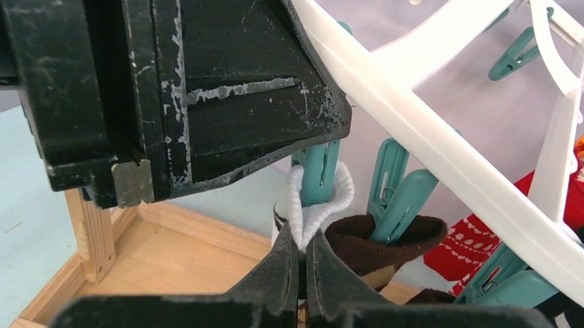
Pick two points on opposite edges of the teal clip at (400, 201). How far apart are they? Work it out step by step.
Physical size ~ 2.4 cm
Edges: (372, 182), (417, 213)
Size in the image = sqrt((417 - 372)**2 + (213 - 182)**2) = 55 px
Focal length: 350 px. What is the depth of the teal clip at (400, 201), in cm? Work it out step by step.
Depth = focal length * physical size / size in the image = 350 * 2.4 / 55 = 15.3 cm
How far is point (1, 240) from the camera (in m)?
0.486
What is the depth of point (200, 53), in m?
0.084
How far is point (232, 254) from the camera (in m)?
0.566
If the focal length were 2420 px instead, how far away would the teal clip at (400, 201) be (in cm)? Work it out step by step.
Depth = focal length * physical size / size in the image = 2420 * 2.4 / 55 = 105.6 cm
